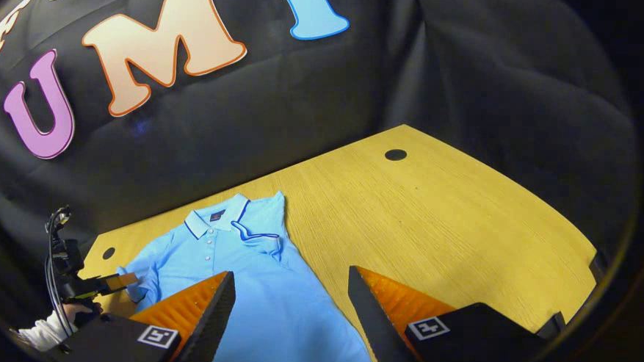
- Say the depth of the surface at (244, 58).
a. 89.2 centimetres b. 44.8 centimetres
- b
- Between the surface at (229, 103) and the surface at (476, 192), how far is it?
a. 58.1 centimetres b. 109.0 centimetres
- a
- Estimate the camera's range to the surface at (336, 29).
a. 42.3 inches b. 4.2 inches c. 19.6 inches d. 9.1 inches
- c
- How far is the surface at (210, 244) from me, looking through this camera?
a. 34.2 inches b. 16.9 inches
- b
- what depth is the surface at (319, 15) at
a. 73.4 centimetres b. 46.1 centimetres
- b
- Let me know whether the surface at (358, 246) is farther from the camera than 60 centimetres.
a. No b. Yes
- a
